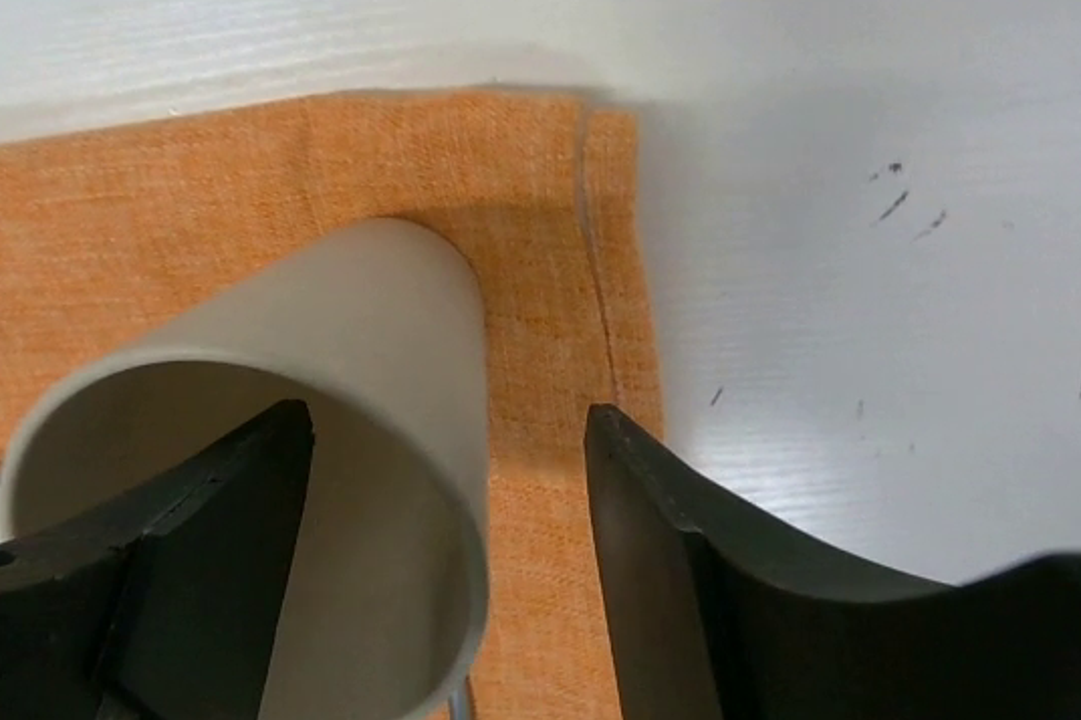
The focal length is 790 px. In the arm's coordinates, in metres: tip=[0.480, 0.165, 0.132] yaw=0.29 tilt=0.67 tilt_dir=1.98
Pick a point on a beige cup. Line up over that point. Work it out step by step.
Beige cup: pixel (362, 325)
Where the gripper would land: (444, 420)
Gap right in the picture ≈ -0.014 m
Gap up in the picture ≈ 0.018 m
Picture right, in the arm's axes = (cos(yaw), sin(yaw)) = (cos(0.29), sin(0.29)) = (0.958, 0.286)
Picture up, in the arm's axes = (-sin(yaw), cos(yaw)) = (-0.286, 0.958)
Move = gap right × picture right + gap up × picture up = -0.014 × (0.958, 0.286) + 0.018 × (-0.286, 0.958) = (-0.019, 0.013) m
Target = tip + move = (0.480, 0.165) + (-0.019, 0.013) = (0.461, 0.178) m
Distance to move = √((-0.019)² + 0.013²) = 0.023 m
Lined up to begin with (within 0.02 m)? 0.023 ≥ 0.02, so no
